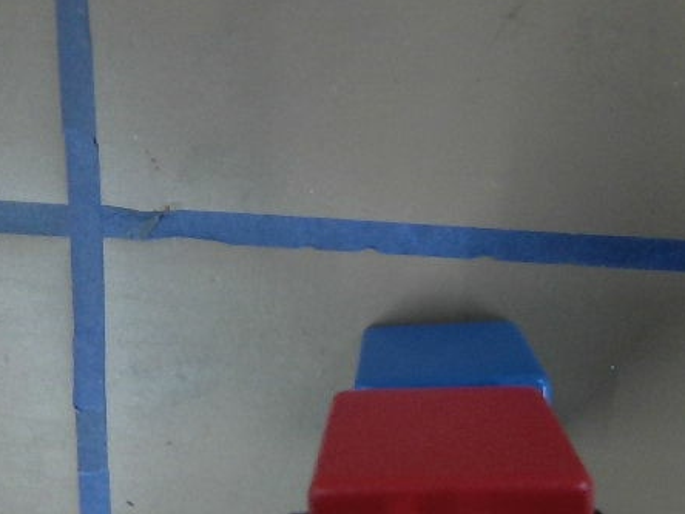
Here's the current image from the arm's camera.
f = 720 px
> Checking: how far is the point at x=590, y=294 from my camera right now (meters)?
The camera is 0.216 meters from the point at x=590, y=294.
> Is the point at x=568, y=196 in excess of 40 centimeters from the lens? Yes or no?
no
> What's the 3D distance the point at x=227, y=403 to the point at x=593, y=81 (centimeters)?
14.9 centimeters
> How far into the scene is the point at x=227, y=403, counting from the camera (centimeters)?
About 23.2 centimeters.
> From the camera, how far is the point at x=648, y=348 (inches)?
Maybe 8.6 inches.
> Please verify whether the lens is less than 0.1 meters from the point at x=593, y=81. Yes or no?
no
